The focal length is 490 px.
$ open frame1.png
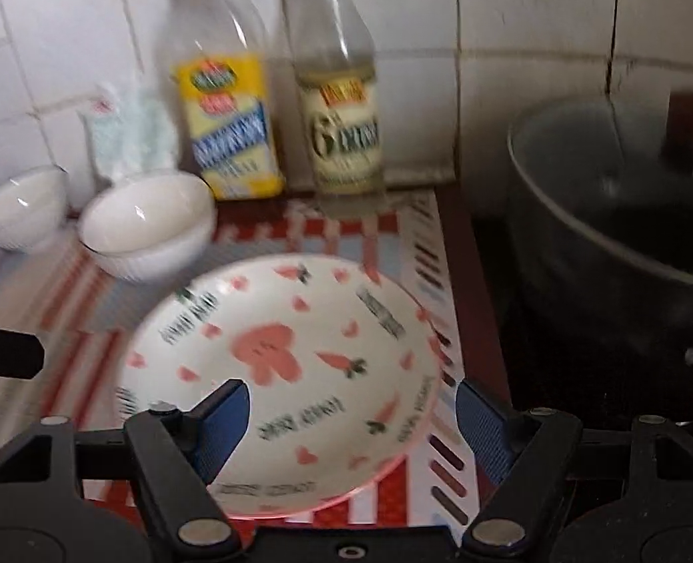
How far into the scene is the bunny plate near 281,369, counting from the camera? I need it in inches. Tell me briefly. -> Approximately 12 inches.
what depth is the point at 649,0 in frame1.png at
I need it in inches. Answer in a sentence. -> That's 14 inches.
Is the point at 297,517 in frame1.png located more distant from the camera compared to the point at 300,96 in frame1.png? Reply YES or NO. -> NO.
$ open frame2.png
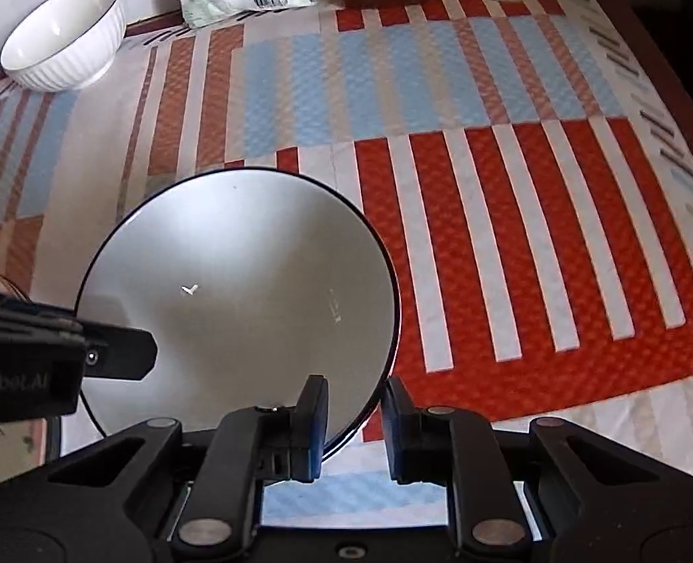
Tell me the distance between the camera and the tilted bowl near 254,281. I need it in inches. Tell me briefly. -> About 7 inches from the camera.
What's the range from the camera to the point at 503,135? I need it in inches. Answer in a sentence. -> The camera is 11 inches from the point at 503,135.
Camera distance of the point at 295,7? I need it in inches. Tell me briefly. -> 14 inches.
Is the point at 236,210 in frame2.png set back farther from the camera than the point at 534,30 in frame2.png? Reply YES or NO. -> NO.
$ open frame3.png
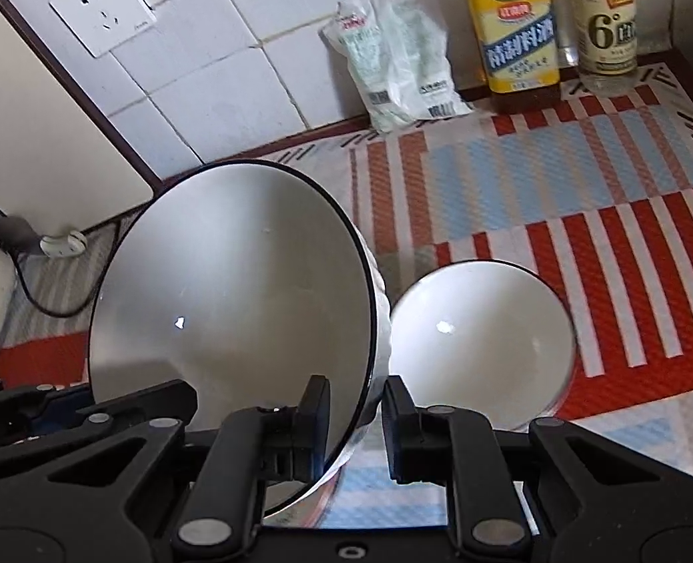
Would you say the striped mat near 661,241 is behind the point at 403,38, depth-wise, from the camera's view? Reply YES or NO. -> NO.
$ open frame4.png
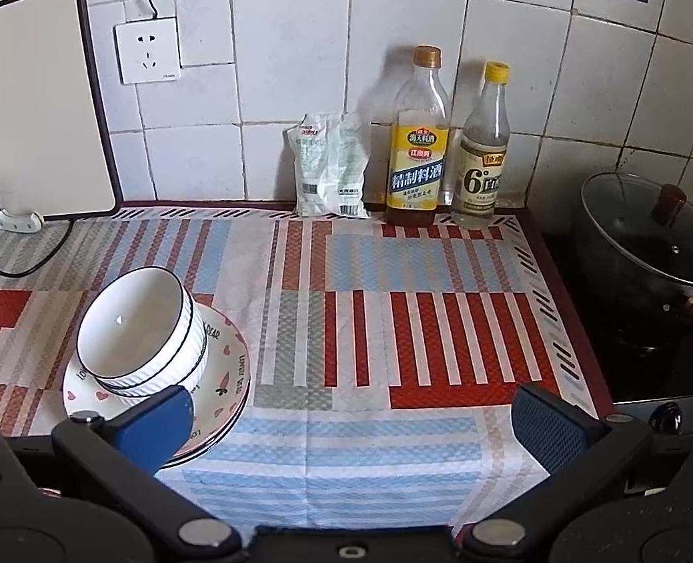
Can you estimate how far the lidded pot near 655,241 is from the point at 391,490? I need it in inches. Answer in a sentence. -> It's about 18 inches.
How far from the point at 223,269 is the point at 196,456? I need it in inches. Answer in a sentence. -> My estimate is 11 inches.
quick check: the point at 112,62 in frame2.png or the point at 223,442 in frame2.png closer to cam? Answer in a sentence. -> The point at 223,442 in frame2.png sits closer.
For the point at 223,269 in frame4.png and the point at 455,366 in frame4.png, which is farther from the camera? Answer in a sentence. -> The point at 223,269 in frame4.png is the more distant one.
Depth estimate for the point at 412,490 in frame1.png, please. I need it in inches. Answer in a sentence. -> It's about 10 inches away.
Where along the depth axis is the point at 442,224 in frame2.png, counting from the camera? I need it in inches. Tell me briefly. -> About 10 inches.
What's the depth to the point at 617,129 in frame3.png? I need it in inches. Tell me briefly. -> Roughly 16 inches.
